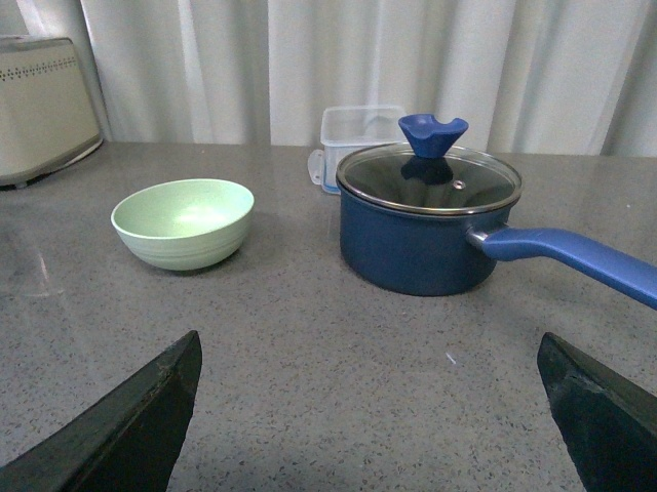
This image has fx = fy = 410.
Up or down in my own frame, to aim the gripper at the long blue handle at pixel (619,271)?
Down.
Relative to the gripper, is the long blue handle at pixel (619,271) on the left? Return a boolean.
False
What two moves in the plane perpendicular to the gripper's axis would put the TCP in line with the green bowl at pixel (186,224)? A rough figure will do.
Left: 165 millimeters, down: 129 millimeters.
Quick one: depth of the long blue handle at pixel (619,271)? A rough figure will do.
230 millimeters.
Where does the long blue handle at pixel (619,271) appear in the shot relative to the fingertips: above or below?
Above.
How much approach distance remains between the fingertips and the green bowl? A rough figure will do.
324 millimeters.
